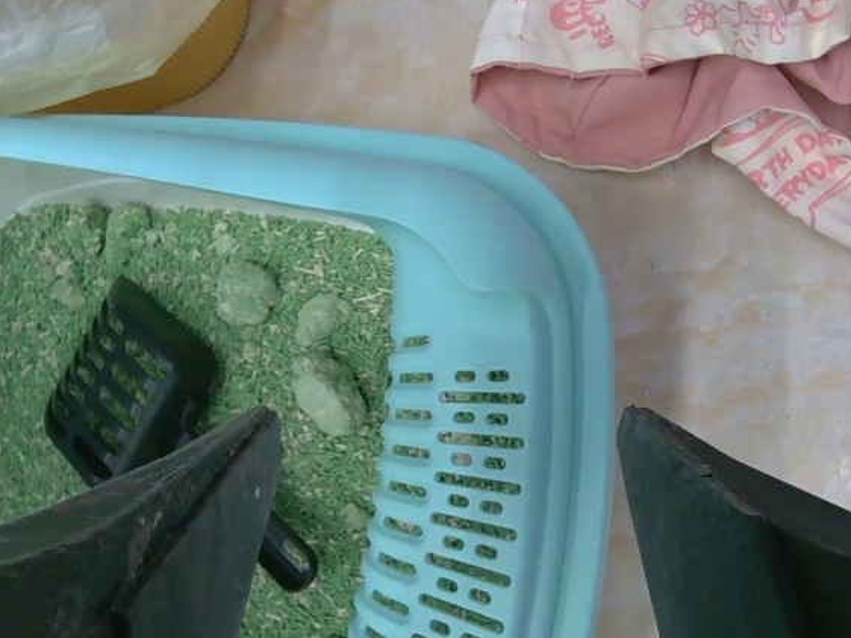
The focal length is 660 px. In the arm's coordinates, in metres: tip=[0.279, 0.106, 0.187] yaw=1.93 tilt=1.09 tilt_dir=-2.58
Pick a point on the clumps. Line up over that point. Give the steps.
Clumps: pixel (329, 391)
Spot straight below the gripper: (528, 427)
Error right in the picture ~ -0.122 m
Error up in the picture ~ 0.021 m
Picture right, in the arm's axes = (cos(yaw), sin(yaw)) = (cos(1.93), sin(1.93)) = (-0.352, 0.936)
Picture up, in the arm's axes = (-sin(yaw), cos(yaw)) = (-0.936, -0.352)
Move = error right * picture right + error up * picture up = -0.122 * (-0.352, 0.936) + 0.021 * (-0.936, -0.352) = (0.023, -0.122) m
Target = tip + move = (0.279, 0.106) + (0.023, -0.122) = (0.302, -0.016) m
Distance to move = sqrt(0.023**2 + (-0.122)**2) = 0.124 m
Already lined up (within 0.02 m)? 0.124 >= 0.02, so no
